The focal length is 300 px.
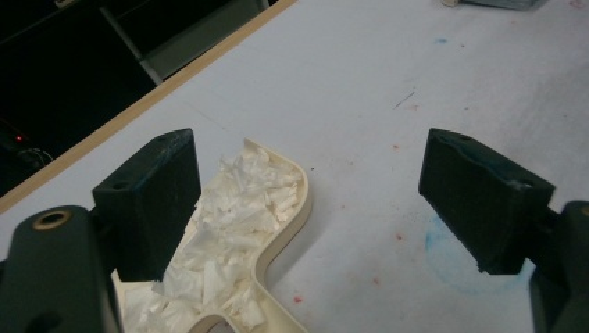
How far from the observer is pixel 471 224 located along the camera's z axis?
8.2 cm

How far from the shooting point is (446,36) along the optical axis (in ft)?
0.934

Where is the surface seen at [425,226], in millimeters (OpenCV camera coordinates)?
(77, 35, 173)

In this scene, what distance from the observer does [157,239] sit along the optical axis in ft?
0.249

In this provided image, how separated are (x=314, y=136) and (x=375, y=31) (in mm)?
167

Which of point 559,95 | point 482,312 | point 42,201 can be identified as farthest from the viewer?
point 42,201

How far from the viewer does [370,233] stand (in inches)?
7.16

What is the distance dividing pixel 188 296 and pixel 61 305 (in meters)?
0.166

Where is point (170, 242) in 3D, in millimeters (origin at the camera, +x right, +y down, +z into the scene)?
(-34, 21, 83)

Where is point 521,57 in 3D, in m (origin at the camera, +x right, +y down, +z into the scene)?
(0.180, -0.086, 0.235)

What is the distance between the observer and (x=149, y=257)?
0.073 meters

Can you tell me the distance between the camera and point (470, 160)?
82mm

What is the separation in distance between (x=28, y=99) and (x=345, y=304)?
1850 millimetres

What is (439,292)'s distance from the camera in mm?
150

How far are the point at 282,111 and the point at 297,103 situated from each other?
0.017 meters

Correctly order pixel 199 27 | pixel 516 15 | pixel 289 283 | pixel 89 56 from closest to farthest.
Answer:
pixel 289 283 → pixel 516 15 → pixel 89 56 → pixel 199 27

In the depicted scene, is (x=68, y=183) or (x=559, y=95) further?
(x=68, y=183)

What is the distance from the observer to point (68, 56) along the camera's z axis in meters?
1.381

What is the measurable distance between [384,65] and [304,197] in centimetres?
17.1

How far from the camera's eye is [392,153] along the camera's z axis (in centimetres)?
21.6

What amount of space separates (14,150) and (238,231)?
5.792ft

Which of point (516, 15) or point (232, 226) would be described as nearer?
point (232, 226)

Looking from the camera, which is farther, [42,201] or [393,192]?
[42,201]
